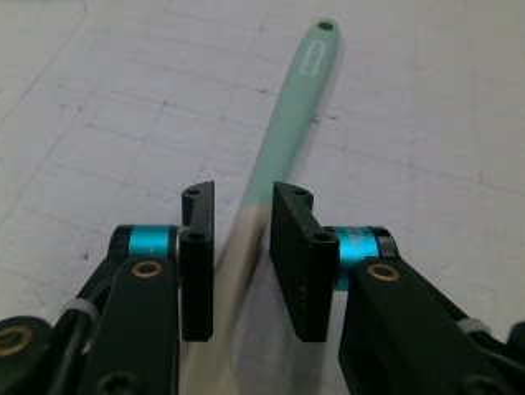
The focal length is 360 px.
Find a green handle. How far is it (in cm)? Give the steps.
Position in the image: (312, 60)
Opposite edges: (275, 108), (310, 122)
Apparent size = √((310 - 275)² + (122 - 108)²) = 38 px
Real size ≈ 1.5 cm
Distance from the camera = focal length × real size / apparent size = 360 × 1.5 / 38 = 14.2 cm
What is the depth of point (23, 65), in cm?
15.4
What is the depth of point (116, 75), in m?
0.151
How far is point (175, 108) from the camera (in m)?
0.142
